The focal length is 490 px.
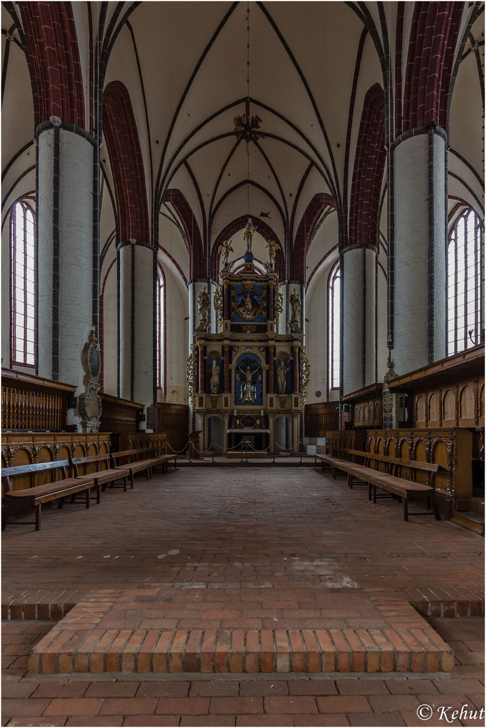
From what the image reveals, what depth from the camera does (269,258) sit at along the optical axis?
3041 cm

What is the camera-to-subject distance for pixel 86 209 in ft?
38.0

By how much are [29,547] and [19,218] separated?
2058 centimetres

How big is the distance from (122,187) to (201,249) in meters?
7.63

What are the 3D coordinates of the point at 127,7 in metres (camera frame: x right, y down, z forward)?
(-2.99, -9.26, 12.82)

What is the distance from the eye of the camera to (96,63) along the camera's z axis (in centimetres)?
1227

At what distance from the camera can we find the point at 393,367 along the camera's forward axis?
37.9 ft

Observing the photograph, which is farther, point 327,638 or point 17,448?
point 17,448

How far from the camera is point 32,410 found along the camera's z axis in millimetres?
8852

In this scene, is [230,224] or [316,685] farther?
[230,224]

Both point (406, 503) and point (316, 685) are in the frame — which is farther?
point (406, 503)

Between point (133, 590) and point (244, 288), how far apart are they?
18024mm

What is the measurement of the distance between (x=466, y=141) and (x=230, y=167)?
10.6 meters

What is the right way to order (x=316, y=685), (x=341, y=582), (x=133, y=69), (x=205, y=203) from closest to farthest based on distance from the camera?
(x=316, y=685) < (x=341, y=582) < (x=133, y=69) < (x=205, y=203)

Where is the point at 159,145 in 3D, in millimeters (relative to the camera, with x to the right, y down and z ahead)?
(-3170, -8295, 18734)

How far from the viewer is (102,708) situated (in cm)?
216

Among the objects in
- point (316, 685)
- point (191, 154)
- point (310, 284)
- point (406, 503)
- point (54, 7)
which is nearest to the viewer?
point (316, 685)

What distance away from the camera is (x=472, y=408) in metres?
7.45

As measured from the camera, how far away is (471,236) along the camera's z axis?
880 inches

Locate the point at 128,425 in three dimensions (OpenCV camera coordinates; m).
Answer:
(-3.78, 2.01, 16.31)

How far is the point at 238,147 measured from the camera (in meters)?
23.2

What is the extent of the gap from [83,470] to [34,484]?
1684 millimetres

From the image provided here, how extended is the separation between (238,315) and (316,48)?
9887 mm
